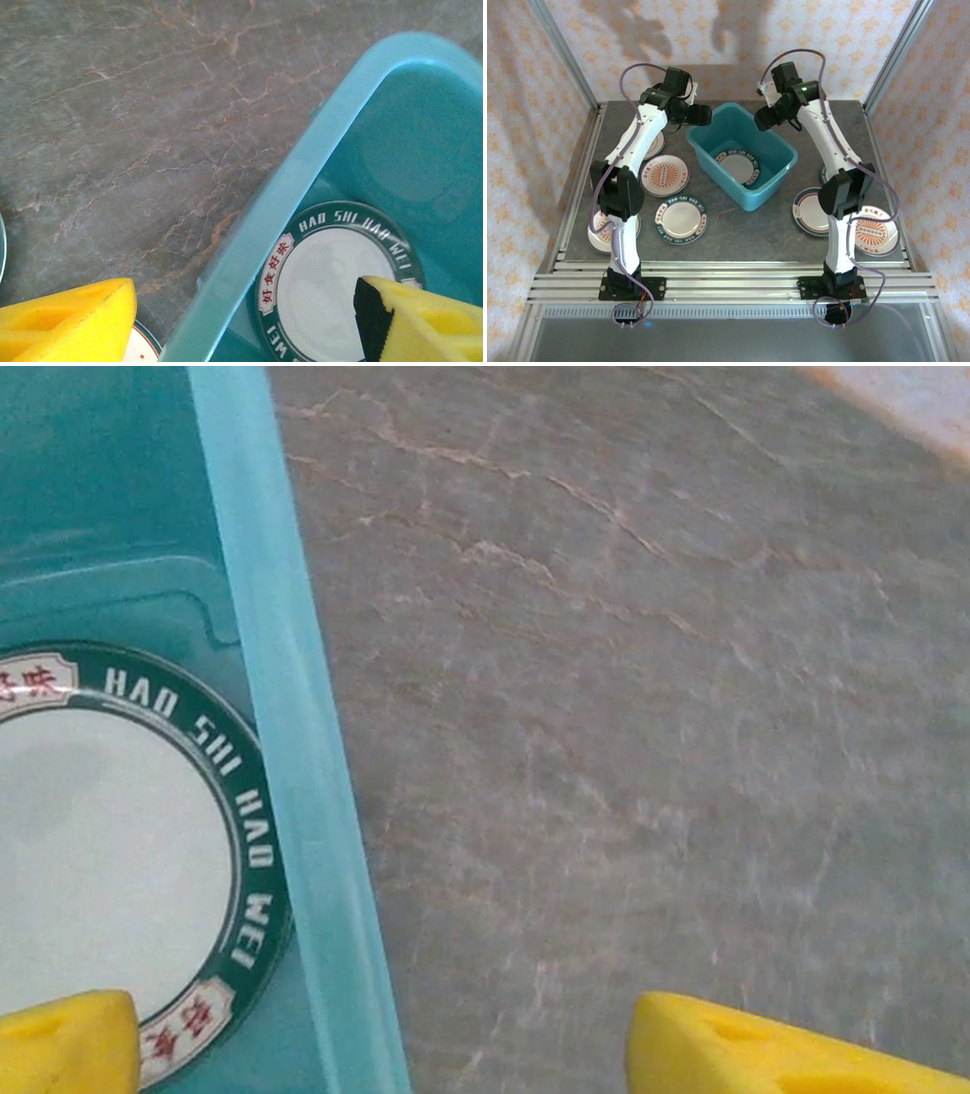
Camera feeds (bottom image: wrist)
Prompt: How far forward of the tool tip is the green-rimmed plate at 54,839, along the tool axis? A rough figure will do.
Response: Around 7 inches

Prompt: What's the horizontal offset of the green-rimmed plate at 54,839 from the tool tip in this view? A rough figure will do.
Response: Left 5 inches

